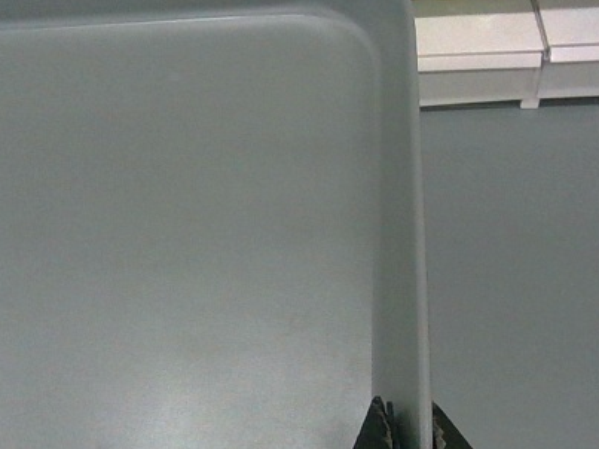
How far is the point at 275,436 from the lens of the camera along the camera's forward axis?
3.96 inches

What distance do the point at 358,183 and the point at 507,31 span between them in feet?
4.202

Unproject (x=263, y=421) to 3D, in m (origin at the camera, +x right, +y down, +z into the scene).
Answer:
(-0.006, 0.035, 0.103)

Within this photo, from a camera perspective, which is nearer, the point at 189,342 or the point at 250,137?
the point at 189,342

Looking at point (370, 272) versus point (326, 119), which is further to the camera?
point (326, 119)

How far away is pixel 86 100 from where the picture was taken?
0.154 metres

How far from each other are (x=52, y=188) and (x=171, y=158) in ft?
0.091

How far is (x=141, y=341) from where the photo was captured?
0.380 ft

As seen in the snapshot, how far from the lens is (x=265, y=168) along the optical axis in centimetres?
13.4

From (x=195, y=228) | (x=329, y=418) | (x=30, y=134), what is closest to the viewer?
(x=329, y=418)

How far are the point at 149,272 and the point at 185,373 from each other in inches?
0.97

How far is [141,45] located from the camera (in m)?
0.163

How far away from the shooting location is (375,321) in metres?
0.110

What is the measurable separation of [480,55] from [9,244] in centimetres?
124.8

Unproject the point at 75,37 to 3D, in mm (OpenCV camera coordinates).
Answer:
(-59, -49, 168)

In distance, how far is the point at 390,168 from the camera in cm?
12.3

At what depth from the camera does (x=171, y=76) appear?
154 mm

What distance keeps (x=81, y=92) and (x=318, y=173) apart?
0.067 metres

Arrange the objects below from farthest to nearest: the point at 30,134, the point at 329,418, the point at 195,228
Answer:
the point at 30,134 > the point at 195,228 > the point at 329,418

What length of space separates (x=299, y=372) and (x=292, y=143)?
54 millimetres

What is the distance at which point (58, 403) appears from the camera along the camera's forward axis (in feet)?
0.363

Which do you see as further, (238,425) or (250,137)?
(250,137)

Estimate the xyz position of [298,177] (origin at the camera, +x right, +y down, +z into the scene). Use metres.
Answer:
(0.000, -0.010, 0.131)
